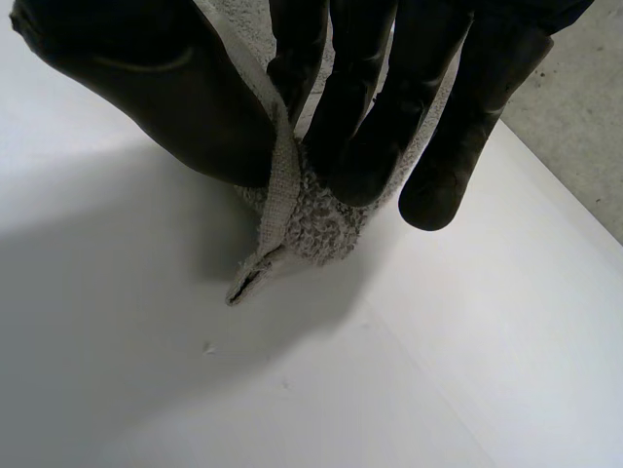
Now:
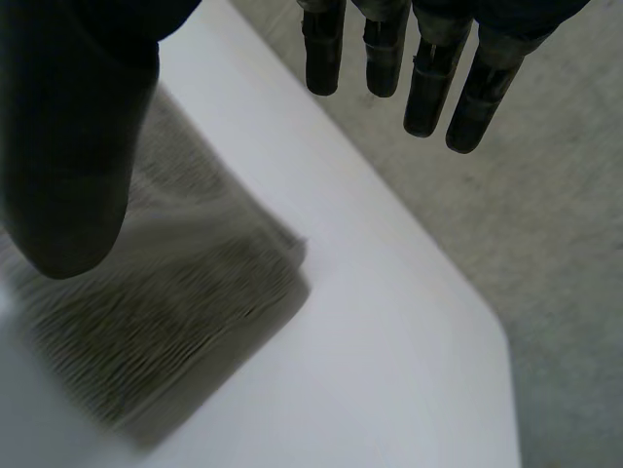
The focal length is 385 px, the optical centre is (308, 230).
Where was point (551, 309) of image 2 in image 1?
out of view
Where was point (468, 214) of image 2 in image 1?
out of view
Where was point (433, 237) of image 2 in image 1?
[617, 237]
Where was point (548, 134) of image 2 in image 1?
out of view
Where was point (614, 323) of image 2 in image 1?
out of view
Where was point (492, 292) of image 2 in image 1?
out of view
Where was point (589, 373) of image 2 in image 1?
out of view
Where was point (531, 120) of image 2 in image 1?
out of view
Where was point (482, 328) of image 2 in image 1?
out of view
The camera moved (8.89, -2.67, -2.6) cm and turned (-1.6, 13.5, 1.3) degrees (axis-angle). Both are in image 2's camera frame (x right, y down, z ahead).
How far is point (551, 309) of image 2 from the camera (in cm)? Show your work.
Same point in image 1: out of view, so can't triangulate
Estimated depth: about 61.9 cm
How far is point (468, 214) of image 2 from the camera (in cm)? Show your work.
Same point in image 1: out of view, so can't triangulate
Estimated depth: about 62.2 cm
